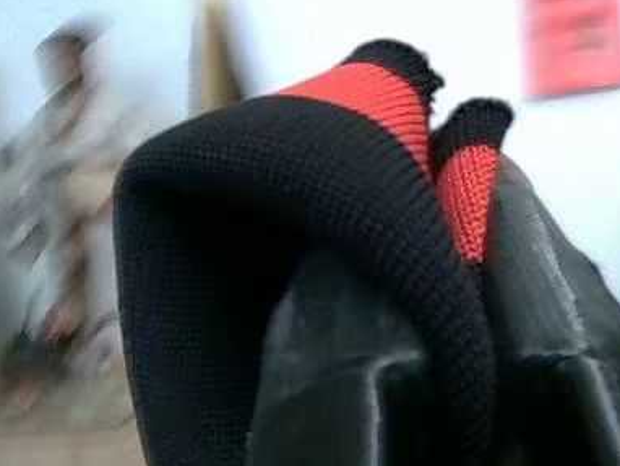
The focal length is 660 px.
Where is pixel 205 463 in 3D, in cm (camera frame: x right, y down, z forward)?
(-1.4, 3.1, 8.9)

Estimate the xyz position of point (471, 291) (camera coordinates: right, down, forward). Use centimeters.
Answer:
(1.6, 0.6, 6.4)

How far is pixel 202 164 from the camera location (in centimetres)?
7.0

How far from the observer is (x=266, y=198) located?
66 mm

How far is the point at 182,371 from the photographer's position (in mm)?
88

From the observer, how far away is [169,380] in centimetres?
8.8

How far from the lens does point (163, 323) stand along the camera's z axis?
87mm

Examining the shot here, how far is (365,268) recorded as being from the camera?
0.206ft

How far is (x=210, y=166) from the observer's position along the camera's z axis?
69 millimetres

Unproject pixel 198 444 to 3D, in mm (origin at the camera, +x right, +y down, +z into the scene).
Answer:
(-15, 28, 89)

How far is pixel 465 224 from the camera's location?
0.228 feet

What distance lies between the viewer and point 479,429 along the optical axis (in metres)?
0.07

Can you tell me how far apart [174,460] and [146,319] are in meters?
0.02
